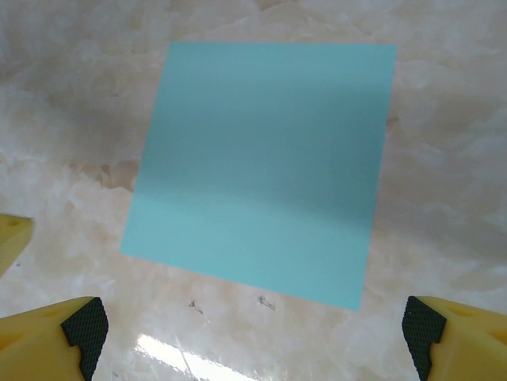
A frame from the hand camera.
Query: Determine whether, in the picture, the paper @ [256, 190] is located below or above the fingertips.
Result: In the picture, the paper @ [256, 190] is above the fingertips.
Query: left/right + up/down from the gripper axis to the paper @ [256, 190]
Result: It's 0.002 m right and 0.027 m down.
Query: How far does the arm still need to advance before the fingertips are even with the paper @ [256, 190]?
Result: Around 0.144 m forward.
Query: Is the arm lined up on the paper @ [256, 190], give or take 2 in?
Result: Yes
